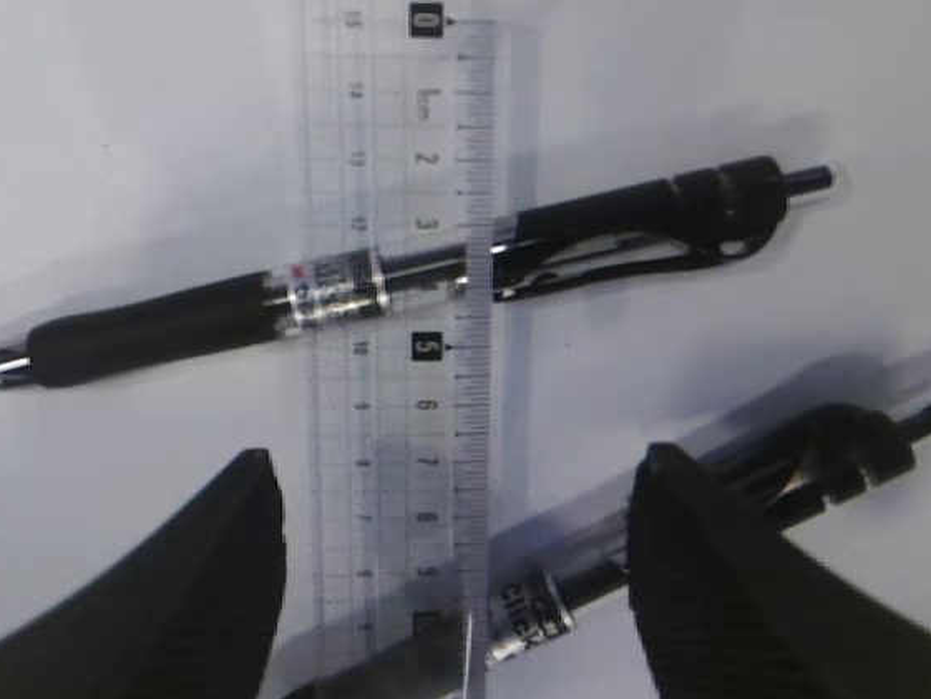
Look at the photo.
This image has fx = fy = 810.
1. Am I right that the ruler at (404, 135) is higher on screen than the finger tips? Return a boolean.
True.
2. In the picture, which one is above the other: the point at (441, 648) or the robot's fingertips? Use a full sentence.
The robot's fingertips appear above the point at (441, 648) in the picture.
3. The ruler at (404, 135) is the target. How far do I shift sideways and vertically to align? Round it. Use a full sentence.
To face the ruler at (404, 135) head-on, the hand should translate 1 cm to the left and 4 cm up.
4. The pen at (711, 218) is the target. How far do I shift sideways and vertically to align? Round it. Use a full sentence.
To face the pen at (711, 218) head-on, the hand should translate 4 cm to the right and 3 cm up.
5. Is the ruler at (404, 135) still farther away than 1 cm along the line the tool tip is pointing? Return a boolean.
true
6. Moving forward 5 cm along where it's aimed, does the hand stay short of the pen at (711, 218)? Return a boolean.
false
